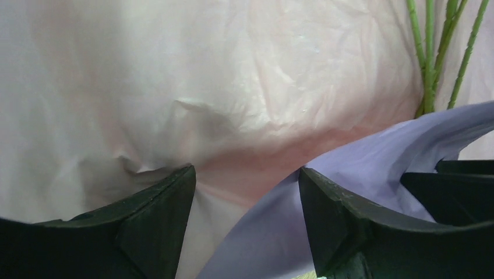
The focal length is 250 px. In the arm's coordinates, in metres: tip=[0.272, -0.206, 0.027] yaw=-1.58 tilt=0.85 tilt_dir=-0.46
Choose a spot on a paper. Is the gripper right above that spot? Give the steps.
Paper: at (263, 252)
Spot straight below the gripper: (234, 168)
Error right in the picture ≈ 0.022 m
Error up in the picture ≈ -0.065 m
Picture right, in the arm's axes = (cos(yaw), sin(yaw)) = (cos(-1.58), sin(-1.58)) = (-0.009, -1.000)
Picture up, in the arm's axes = (-sin(yaw), cos(yaw)) = (1.000, -0.009)
Move = error right × picture right + error up × picture up = 0.022 × (-0.009, -1.000) + (-0.065) × (1.000, -0.009) = (-0.065, -0.021) m
Target = tip + move = (0.272, -0.206) + (-0.065, -0.021) = (0.207, -0.227) m
Distance to move = √((-0.065)² + (-0.021)²) = 0.068 m
Lined up (within 0.02 m)? 0.068 ≥ 0.02, so no
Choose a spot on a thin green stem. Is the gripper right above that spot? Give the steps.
Thin green stem: at (462, 67)
Spot straight below the gripper: (234, 168)
Error right in the picture ≈ 0.241 m
Error up in the picture ≈ 0.081 m
Picture right, in the arm's axes = (cos(yaw), sin(yaw)) = (cos(-1.58), sin(-1.58)) = (-0.009, -1.000)
Picture up, in the arm's axes = (-sin(yaw), cos(yaw)) = (1.000, -0.009)
Move = error right × picture right + error up × picture up = 0.241 × (-0.009, -1.000) + 0.081 × (1.000, -0.009) = (0.079, -0.242) m
Target = tip + move = (0.272, -0.206) + (0.079, -0.242) = (0.351, -0.448) m
Distance to move = √(0.079² + (-0.242)²) = 0.255 m
Lined up (within 0.02 m)? 0.255 ≥ 0.02, so no
